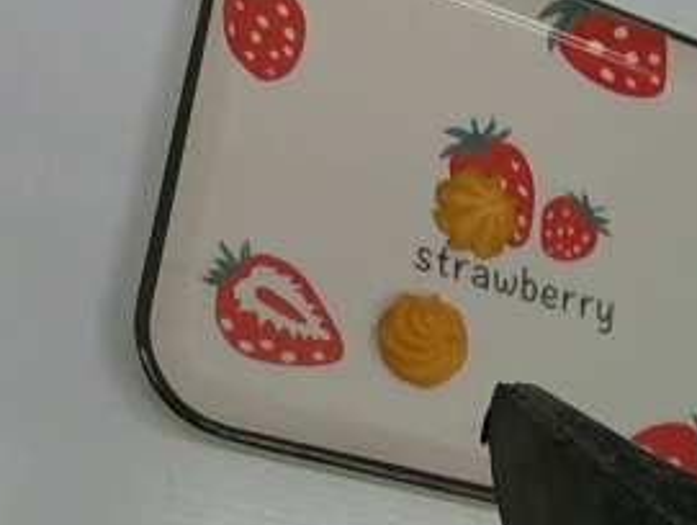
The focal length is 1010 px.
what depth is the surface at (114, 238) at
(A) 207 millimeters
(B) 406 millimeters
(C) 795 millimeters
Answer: B
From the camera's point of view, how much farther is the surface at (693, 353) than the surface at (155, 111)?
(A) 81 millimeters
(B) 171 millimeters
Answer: A
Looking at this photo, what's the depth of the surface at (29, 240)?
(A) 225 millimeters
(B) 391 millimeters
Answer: B
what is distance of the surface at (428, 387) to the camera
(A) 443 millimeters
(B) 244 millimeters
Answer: A
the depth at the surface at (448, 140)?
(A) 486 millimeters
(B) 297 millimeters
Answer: A
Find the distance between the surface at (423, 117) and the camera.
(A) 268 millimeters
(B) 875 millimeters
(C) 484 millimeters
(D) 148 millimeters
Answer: C
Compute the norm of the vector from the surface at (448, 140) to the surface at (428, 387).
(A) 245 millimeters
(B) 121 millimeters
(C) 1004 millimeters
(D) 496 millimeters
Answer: B
